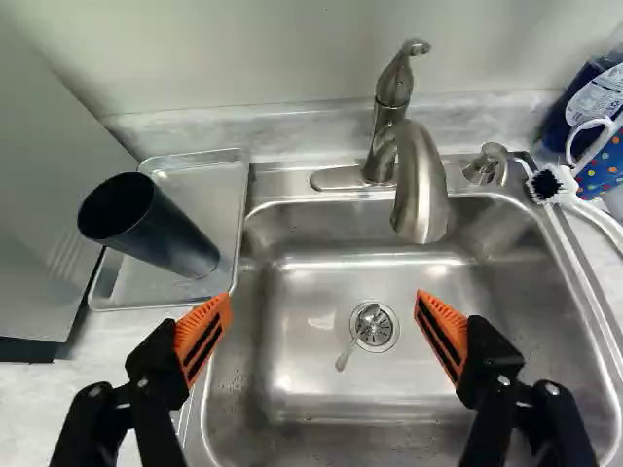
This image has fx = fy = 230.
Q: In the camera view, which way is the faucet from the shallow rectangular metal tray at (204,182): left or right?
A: Right
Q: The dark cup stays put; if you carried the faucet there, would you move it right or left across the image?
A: Left
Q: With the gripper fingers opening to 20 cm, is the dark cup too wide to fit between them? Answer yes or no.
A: No
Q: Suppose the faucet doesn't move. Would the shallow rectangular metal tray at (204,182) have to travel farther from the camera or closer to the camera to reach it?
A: Closer
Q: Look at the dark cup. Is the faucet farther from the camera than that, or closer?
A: Closer
